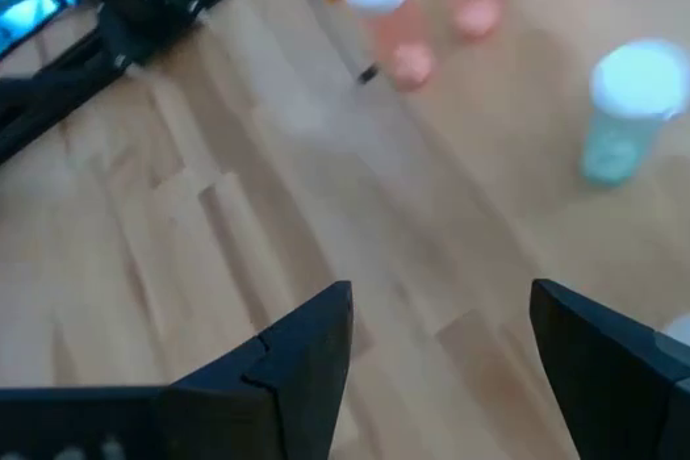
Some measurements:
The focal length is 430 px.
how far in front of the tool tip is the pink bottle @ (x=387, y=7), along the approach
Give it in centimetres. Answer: About 9.3 centimetres.
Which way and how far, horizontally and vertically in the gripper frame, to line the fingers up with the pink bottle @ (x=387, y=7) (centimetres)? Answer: It's 1.9 centimetres to the left and 7.7 centimetres up.
